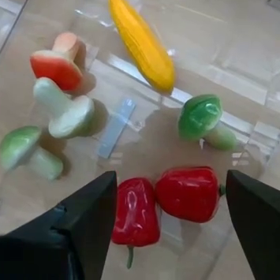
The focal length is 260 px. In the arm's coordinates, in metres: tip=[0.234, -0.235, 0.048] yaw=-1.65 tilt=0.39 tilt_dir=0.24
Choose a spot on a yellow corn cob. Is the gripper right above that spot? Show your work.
Yellow corn cob: pixel (143, 42)
Going straight down, the gripper lands at: (175, 174)
Gap right in the image ≈ -0.018 m
Gap up in the image ≈ 0.072 m
Image right, in the arm's axes = (cos(yaw), sin(yaw)) = (cos(-1.65), sin(-1.65)) = (-0.079, -0.997)
Image up, in the arm's axes = (-sin(yaw), cos(yaw)) = (0.997, -0.079)
Move = gap right × image right + gap up × image up = -0.018 × (-0.079, -0.997) + 0.072 × (0.997, -0.079) = (0.073, 0.012) m
Target = tip + move = (0.234, -0.235) + (0.073, 0.012) = (0.307, -0.223) m
Distance to move = √(0.073² + 0.012²) = 0.074 m
Lined up (within 0.02 m)? 0.074 ≥ 0.02, so no
